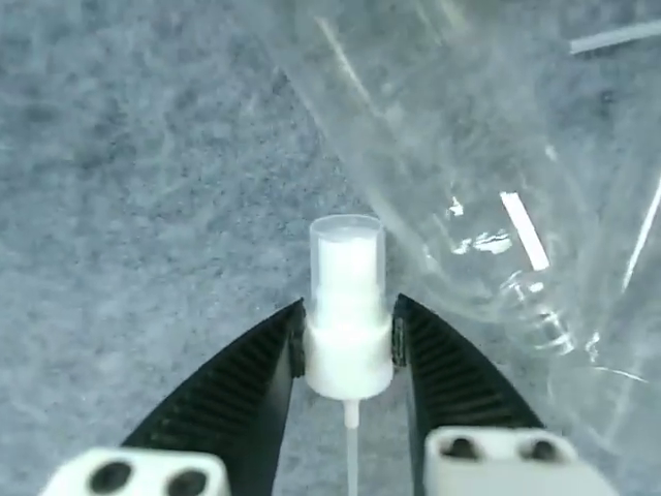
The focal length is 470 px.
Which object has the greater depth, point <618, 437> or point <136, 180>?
Point <618, 437>
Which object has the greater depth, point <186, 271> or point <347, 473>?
Point <347, 473>
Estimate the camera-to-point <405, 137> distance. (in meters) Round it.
0.12 m
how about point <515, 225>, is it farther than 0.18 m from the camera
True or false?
False
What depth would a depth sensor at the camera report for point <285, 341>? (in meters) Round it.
0.12 m
